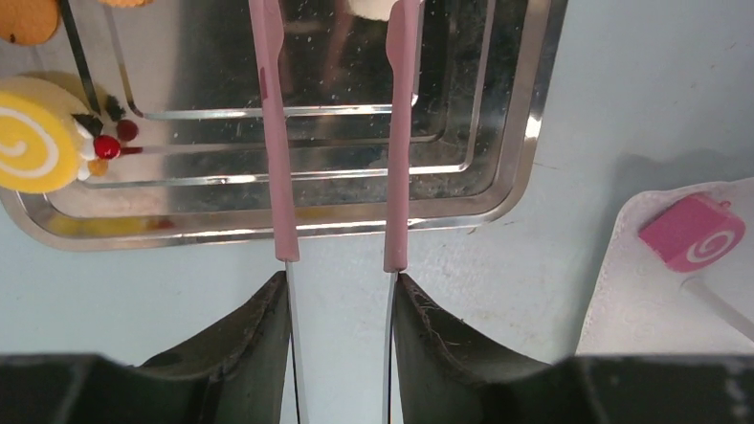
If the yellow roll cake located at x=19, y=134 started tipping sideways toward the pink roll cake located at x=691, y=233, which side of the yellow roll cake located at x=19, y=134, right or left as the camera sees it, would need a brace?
right
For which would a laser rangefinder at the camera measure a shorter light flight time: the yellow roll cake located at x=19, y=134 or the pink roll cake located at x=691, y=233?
the yellow roll cake
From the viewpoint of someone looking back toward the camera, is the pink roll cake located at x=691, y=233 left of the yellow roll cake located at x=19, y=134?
yes
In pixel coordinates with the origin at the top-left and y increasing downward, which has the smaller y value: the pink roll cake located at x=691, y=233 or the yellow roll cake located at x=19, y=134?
the yellow roll cake
